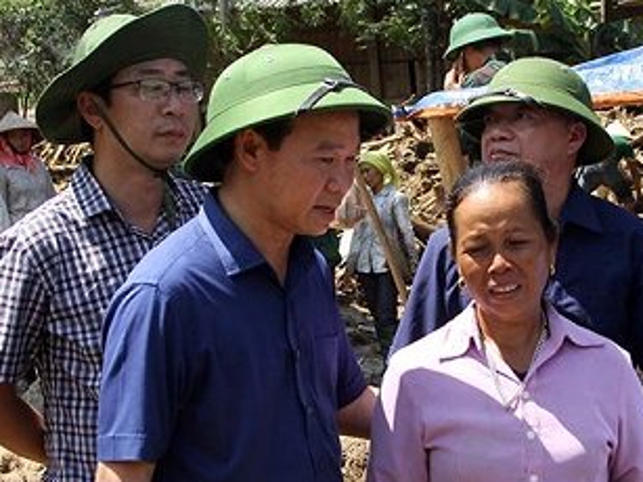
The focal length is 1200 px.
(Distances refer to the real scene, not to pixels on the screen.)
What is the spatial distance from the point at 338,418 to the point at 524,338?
1.29ft

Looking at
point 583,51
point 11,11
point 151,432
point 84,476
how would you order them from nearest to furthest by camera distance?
point 151,432, point 84,476, point 583,51, point 11,11

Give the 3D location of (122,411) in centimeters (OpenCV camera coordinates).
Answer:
(-31, 27, 189)

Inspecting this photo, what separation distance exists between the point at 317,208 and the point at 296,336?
0.23 metres

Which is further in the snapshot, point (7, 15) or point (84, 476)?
point (7, 15)

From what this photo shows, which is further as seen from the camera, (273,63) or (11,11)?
(11,11)

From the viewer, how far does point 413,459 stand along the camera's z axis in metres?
2.16

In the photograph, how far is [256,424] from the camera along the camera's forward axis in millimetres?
1963

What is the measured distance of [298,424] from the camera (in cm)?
202

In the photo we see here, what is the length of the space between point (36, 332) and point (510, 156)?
1.09 m

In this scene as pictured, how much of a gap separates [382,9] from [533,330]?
1826 cm

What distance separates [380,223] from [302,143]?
681 cm

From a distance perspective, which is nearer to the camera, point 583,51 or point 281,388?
point 281,388

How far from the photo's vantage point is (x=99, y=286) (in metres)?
2.58

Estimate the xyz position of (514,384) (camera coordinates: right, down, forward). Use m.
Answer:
(0.35, 0.26, 2.16)

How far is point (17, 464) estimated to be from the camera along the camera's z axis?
6.13m

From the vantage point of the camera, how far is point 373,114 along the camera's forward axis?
6.83 feet

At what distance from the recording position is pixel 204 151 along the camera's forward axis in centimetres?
209

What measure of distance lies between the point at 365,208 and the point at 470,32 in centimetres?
202

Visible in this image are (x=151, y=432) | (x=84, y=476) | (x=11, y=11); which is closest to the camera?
(x=151, y=432)

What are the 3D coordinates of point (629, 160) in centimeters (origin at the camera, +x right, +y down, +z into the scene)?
(342, -90, 1309)

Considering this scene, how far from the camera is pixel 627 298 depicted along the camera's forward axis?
8.76 ft

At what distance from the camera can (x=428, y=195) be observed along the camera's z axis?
15.7 m
